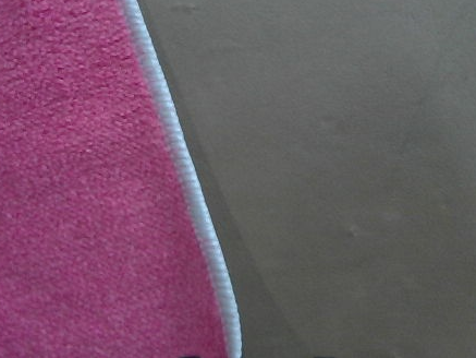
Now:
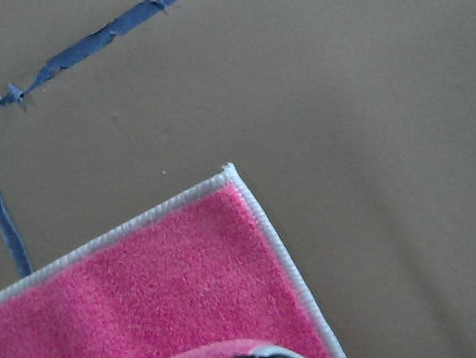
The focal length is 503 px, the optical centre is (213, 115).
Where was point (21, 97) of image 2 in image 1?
out of view
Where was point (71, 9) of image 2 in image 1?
out of view
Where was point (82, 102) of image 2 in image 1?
out of view
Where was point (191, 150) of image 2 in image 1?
out of view
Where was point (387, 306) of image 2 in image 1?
[320, 0]
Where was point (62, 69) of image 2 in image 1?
out of view
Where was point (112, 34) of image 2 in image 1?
out of view
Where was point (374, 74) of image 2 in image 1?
out of view
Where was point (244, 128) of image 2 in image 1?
out of view
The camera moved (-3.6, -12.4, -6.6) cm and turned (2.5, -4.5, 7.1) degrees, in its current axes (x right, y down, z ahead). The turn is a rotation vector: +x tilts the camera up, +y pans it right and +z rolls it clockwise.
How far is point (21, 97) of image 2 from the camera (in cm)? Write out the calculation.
Match in image 1: out of view, so can't triangulate
Depth: about 27.9 cm
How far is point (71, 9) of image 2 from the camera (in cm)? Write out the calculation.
Match in image 1: out of view, so can't triangulate
Depth: about 27.9 cm
